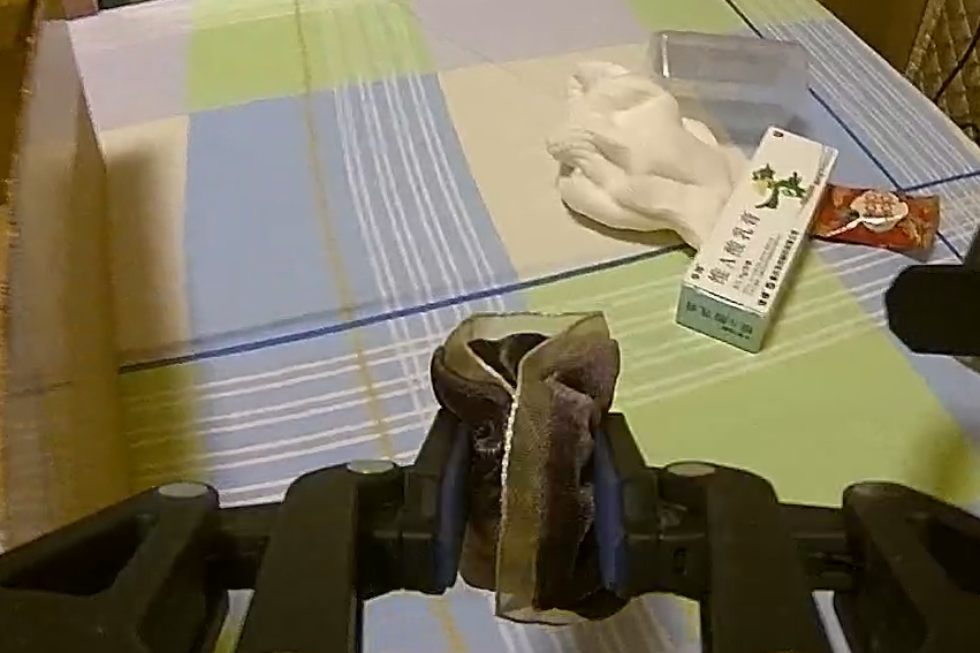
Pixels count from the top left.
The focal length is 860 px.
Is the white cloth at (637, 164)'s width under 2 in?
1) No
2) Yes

1

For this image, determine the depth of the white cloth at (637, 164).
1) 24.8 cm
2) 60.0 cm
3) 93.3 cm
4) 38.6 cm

4

